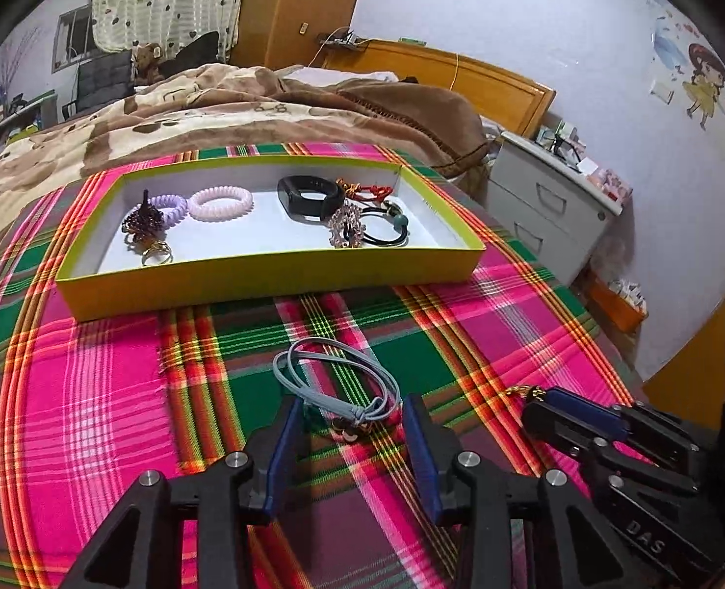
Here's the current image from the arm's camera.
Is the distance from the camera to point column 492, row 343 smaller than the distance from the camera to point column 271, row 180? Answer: yep
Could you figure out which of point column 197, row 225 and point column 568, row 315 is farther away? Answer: point column 568, row 315
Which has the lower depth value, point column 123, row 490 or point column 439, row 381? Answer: point column 123, row 490
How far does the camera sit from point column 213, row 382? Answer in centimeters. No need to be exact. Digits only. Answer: 12
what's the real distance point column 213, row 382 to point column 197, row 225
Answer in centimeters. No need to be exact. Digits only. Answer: 14
